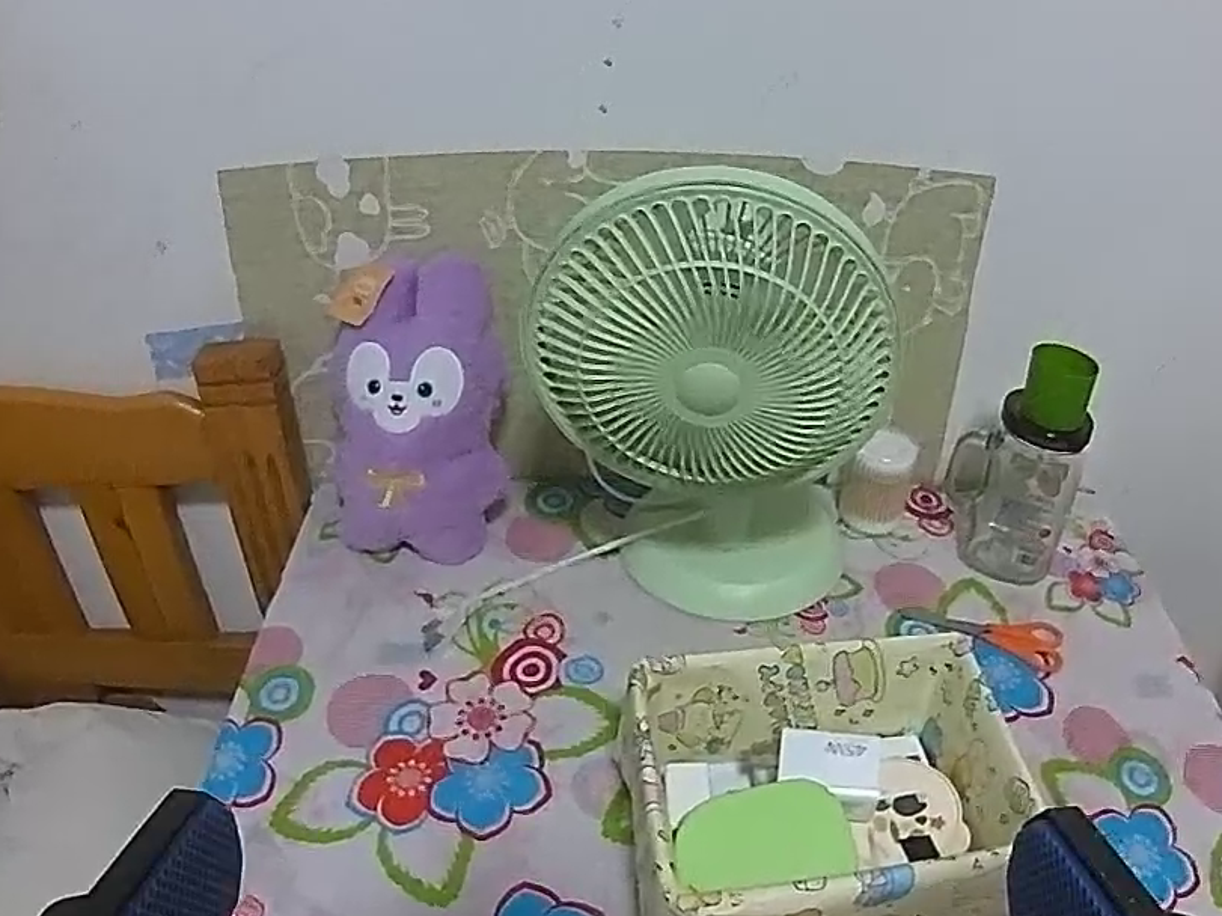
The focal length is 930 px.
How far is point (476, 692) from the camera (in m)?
0.604
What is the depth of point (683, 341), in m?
0.483
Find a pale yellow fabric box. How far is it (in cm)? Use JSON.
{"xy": [969, 904], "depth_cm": 40.9}
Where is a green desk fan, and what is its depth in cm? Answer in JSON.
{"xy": [713, 384], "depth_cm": 49.5}
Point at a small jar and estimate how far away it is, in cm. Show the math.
Pixel: (882, 478)
Opposite edges: (859, 528), (897, 432)
Size in the image = √((897 - 859)² + (528 - 432)²) = 103 px
True size ≈ 8.5 cm
Depth = focal length · true size / size in the image = 930 · 8.5 / 103 = 76.7 cm
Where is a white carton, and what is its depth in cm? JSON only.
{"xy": [826, 761], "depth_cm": 47.9}
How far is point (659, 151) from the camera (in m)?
0.628
